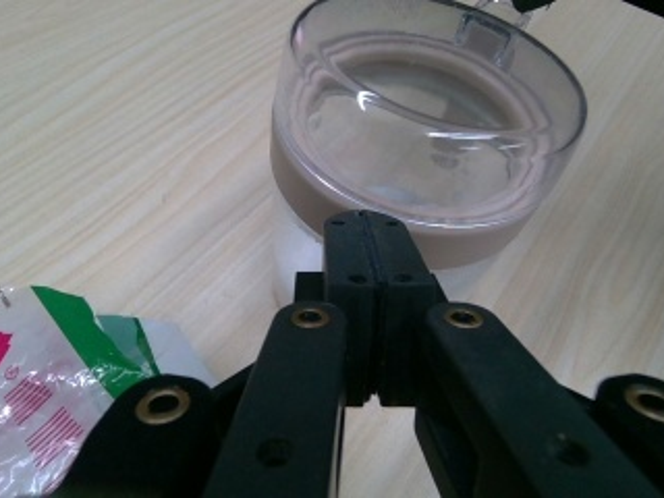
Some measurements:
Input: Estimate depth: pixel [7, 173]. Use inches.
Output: 8.5 in.
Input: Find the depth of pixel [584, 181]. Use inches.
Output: 9.9 in.
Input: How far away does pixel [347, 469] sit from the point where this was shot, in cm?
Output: 15.9 cm.
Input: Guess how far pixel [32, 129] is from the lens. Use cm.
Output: 23.2 cm.
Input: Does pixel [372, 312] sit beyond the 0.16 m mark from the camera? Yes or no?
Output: No.
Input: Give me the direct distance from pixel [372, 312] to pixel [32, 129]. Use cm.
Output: 23.2 cm.
